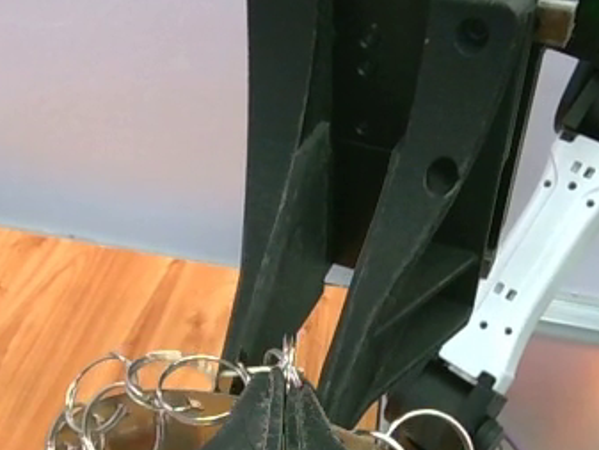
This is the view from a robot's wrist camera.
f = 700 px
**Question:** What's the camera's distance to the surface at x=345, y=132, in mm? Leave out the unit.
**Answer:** 208

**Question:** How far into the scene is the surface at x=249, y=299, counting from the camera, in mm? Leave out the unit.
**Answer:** 184

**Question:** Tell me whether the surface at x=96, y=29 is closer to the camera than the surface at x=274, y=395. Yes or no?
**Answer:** No.

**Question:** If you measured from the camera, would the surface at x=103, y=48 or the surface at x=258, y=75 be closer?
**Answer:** surface at x=258, y=75

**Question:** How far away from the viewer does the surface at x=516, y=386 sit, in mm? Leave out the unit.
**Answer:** 713

